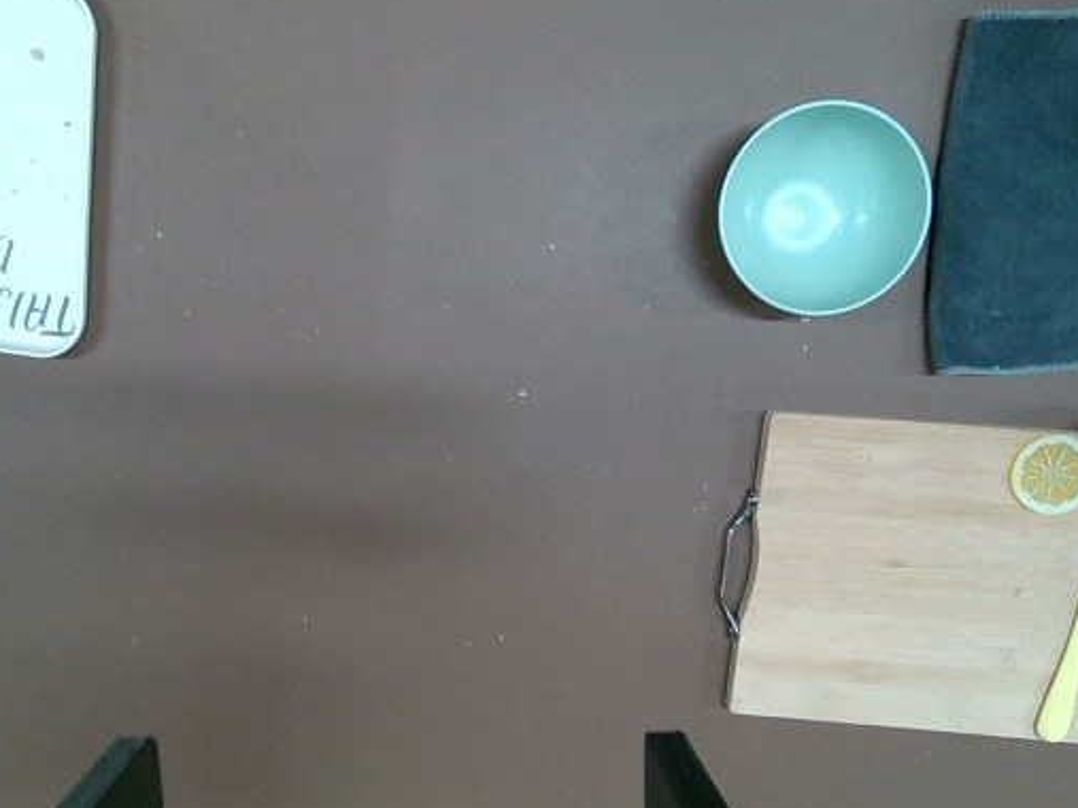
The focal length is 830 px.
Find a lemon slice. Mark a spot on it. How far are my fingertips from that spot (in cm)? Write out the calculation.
Where the fingertips would meet: pixel (405, 747), depth ≈ 16.4 cm
Lemon slice: pixel (1053, 477), depth ≈ 57.9 cm
Ahead = object depth - fingertip depth = 57.9 - 16.4 = 41.5 cm
Right of the fingertips ≈ 43.3 cm
Down from the fingertips ≈ -3.9 cm
Straight-line distance = √(ahead² + right² + down²) = √(41.5² + 43.3² + (-3.9)²) = 60.1 cm
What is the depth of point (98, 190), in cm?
60.4
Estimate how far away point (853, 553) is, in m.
0.602
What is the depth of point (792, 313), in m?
0.584
